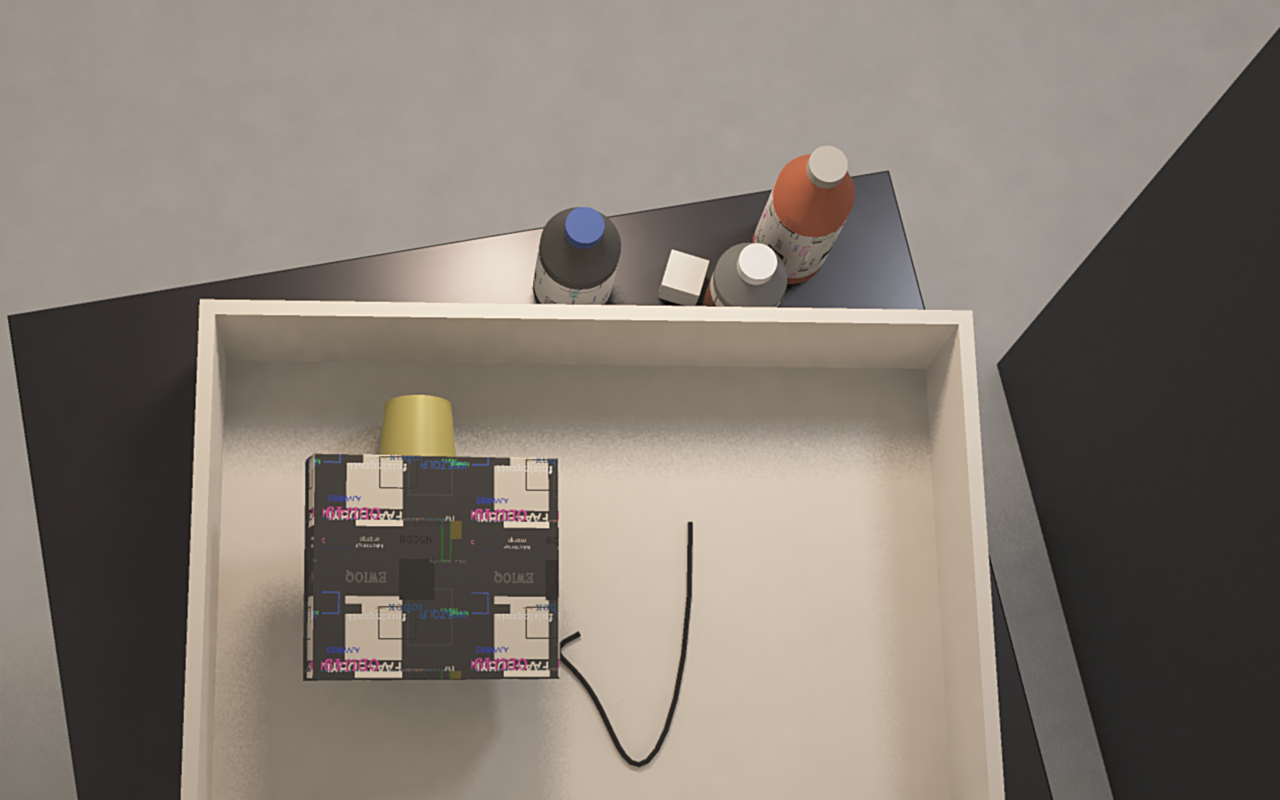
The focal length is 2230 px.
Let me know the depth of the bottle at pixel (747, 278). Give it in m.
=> 1.76 metres
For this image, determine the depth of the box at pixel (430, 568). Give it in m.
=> 1.65 metres
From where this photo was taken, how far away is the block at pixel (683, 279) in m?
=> 1.84 metres
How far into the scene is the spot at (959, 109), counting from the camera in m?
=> 2.78 metres
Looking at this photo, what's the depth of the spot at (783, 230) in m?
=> 1.78 metres
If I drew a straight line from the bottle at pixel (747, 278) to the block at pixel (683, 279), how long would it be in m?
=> 0.10 metres
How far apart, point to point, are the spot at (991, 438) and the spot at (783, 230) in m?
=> 0.95 metres
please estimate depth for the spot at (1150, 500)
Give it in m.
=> 2.28 metres
